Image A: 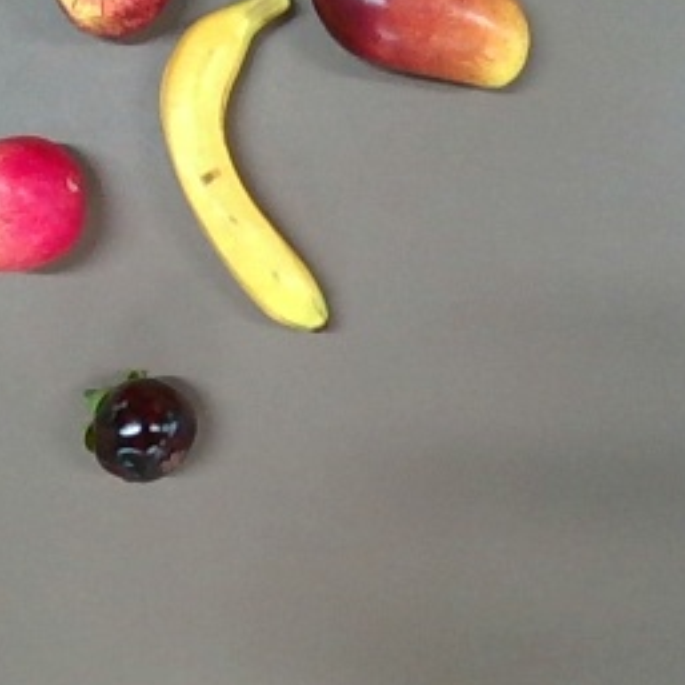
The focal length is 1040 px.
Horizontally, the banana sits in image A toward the left.
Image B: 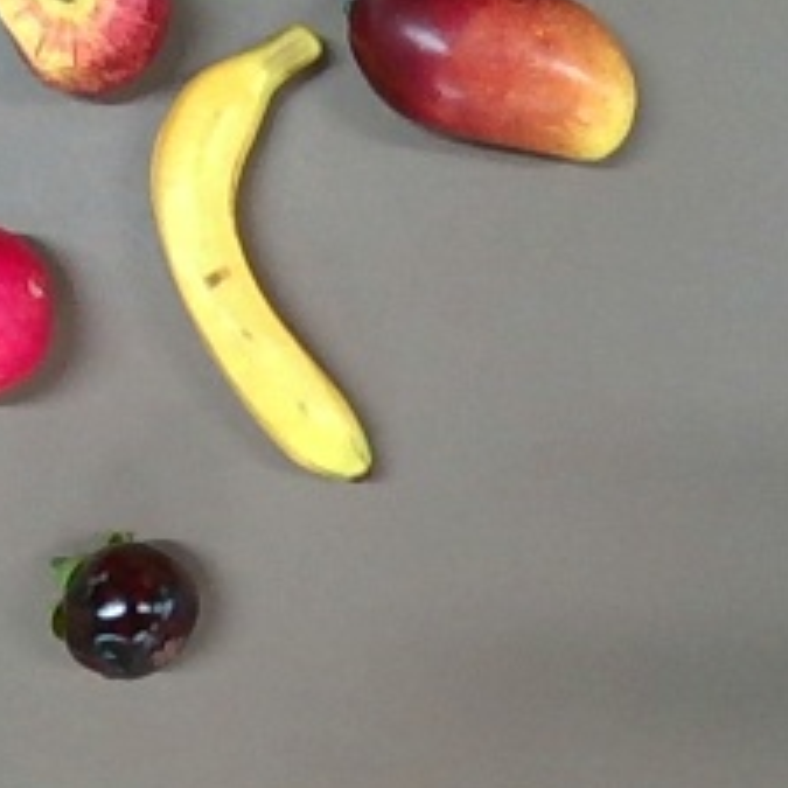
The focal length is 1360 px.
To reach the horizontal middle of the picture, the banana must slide right.
